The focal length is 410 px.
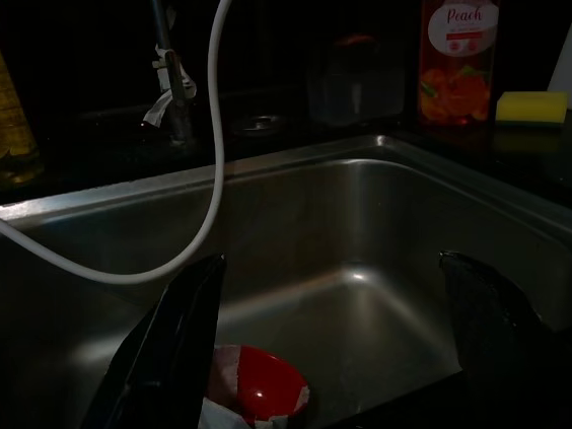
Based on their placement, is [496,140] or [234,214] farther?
[234,214]

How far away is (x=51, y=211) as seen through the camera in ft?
1.455

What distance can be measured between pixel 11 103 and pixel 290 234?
345 millimetres

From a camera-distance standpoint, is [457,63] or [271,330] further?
[271,330]

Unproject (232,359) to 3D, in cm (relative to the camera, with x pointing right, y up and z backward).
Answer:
(-5.8, -15.8, -45.2)

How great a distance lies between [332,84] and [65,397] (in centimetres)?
47.8

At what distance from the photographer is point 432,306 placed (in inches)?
18.53

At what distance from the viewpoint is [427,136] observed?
0.470 meters

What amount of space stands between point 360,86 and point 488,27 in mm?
161

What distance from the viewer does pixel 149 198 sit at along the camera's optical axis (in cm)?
47.0

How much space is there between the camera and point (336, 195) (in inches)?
21.01

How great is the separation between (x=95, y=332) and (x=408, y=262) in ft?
1.262

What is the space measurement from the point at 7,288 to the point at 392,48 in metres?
0.525

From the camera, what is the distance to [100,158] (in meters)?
0.505

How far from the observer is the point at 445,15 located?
17.41 inches

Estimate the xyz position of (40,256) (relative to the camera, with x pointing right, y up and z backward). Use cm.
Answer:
(-24.8, -4.2, -41.8)

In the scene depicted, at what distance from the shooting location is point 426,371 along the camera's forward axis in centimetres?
43.4

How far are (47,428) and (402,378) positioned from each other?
0.365 metres

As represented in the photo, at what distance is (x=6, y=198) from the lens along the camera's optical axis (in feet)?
1.442

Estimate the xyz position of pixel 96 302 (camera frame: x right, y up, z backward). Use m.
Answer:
(-0.221, -0.103, -0.486)

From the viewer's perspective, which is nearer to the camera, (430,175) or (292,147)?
(430,175)
